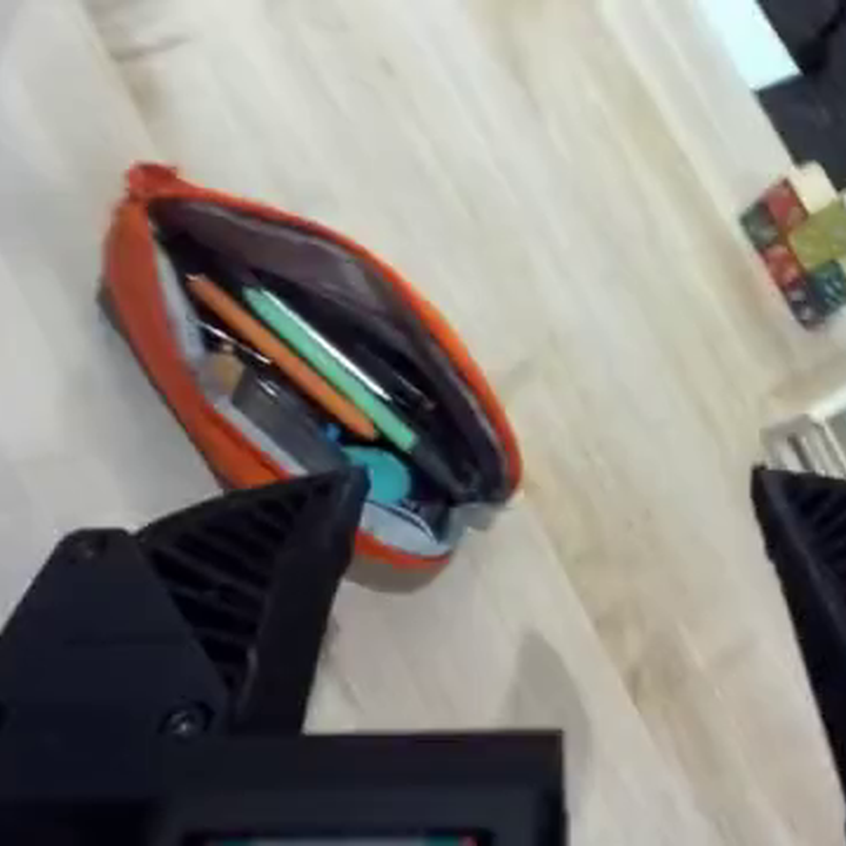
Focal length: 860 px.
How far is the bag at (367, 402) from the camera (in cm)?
40.2
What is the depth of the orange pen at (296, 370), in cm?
40.4
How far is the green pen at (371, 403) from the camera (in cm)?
42.1
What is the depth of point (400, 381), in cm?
43.4
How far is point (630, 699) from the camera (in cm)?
48.2
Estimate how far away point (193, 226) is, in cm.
38.9
